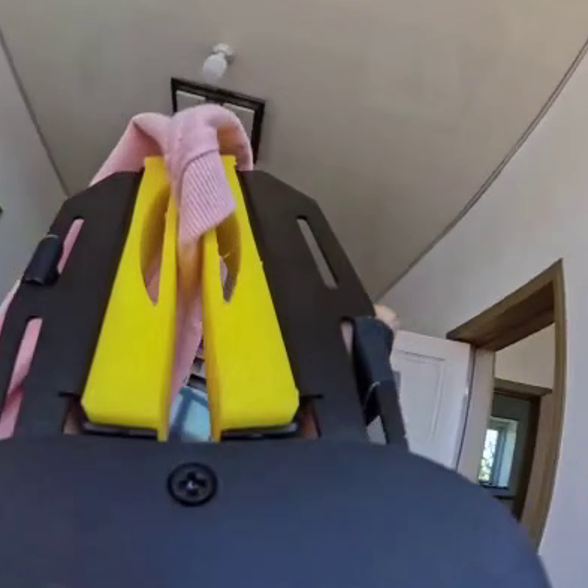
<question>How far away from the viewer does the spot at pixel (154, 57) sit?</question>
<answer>Depth: 8.3 ft.</answer>
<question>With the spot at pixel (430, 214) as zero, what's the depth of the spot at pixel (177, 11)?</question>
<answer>Something like -4.8 ft.</answer>
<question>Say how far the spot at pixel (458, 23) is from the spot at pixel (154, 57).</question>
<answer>It's about 6.7 ft.</answer>
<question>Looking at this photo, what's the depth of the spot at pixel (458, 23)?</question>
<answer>Depth: 6.6 ft.</answer>
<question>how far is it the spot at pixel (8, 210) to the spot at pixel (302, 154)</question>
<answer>~10.3 ft</answer>
